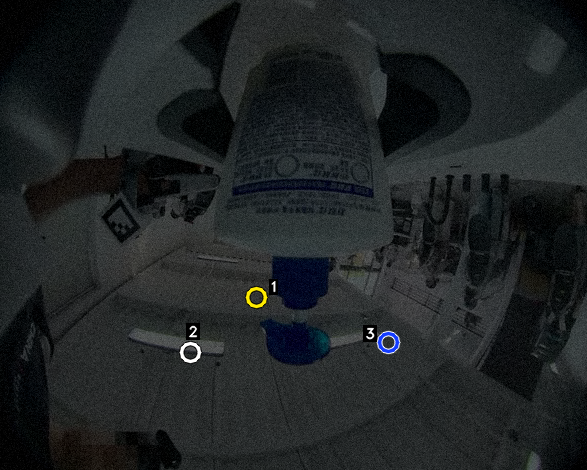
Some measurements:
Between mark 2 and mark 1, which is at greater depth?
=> mark 1
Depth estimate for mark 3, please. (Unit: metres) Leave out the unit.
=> 2.29
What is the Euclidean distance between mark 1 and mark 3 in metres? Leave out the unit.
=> 3.00
